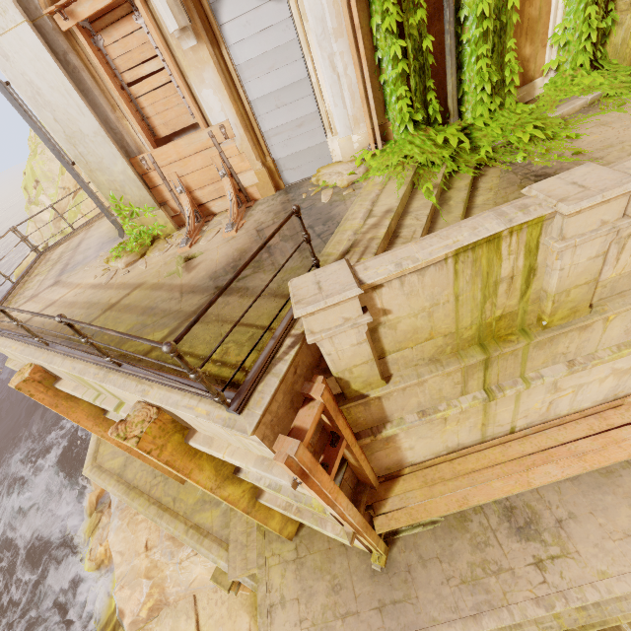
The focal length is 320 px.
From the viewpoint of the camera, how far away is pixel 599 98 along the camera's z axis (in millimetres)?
6129

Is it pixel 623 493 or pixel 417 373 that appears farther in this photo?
pixel 623 493

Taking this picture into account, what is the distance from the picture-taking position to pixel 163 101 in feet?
19.5

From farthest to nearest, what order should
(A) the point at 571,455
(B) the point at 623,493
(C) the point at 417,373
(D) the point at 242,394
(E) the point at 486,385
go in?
(B) the point at 623,493
(A) the point at 571,455
(E) the point at 486,385
(C) the point at 417,373
(D) the point at 242,394

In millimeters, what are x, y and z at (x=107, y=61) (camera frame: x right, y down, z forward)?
(-3657, -4473, 5559)

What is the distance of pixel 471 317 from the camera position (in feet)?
11.2

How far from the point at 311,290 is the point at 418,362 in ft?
5.60

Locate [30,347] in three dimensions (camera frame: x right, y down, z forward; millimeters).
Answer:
(-4937, 554, 5457)

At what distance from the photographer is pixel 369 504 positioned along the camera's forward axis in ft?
16.8

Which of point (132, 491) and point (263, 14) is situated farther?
point (132, 491)

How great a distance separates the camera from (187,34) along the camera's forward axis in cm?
508

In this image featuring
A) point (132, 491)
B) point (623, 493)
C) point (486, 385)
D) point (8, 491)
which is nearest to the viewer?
point (486, 385)

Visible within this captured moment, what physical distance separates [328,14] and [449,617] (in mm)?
9840

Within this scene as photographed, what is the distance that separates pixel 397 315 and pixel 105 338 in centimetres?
447

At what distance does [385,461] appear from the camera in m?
5.05

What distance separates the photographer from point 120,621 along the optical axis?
8273 millimetres

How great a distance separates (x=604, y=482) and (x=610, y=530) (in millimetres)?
784

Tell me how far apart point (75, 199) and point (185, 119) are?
29.6m

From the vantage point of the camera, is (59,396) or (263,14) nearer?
(263,14)

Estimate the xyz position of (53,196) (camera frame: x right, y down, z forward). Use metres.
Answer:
(-24.16, -10.97, 29.12)

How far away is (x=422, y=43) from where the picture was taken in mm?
5441

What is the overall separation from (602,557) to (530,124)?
742 cm

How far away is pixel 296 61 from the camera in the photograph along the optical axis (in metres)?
5.56
